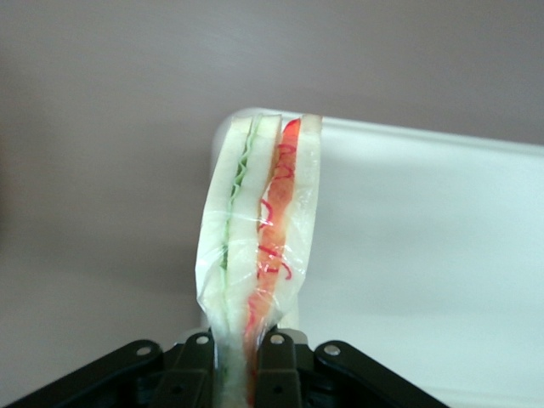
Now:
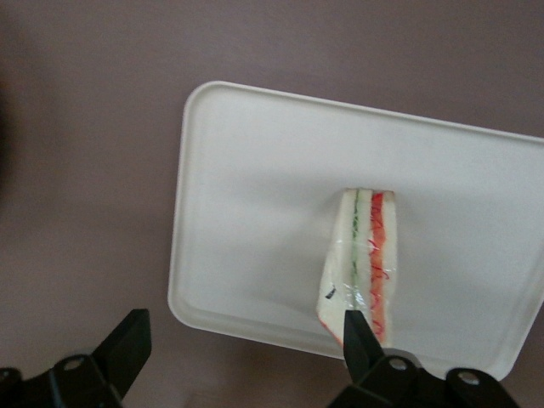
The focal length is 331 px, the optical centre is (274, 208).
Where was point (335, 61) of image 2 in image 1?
[399, 80]
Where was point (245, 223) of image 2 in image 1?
hidden
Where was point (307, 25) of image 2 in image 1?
[366, 39]
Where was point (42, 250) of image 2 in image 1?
[43, 315]
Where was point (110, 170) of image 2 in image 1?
[126, 218]
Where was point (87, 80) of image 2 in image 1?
[92, 112]
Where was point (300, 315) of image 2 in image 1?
hidden
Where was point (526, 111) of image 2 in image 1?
out of view
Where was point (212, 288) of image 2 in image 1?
hidden
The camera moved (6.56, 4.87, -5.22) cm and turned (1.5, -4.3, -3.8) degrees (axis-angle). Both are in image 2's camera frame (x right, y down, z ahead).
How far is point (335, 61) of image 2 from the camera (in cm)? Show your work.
Same point in image 1: (399, 80)
Lens distortion: small
Corrected for the turn = (399, 80) rotated by (-1.5, 4.3, 3.8) degrees = (435, 95)
Parallax in x = 435 - 335 = 100 px
Pixels from centre = 435 - 274 = 161 px
Depth = (focal length * move right - pixels from centre * move ahead) / parallax = (331 * 6.56 - 161 * (-5.22)) / 100 = (2171.36 - (-840.42)) / 100 = 3011.78 / 100 = 30.1 cm
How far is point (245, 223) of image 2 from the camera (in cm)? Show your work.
Same point in image 1: hidden, so can't triangulate
Estimated depth ≈ 34.7 cm
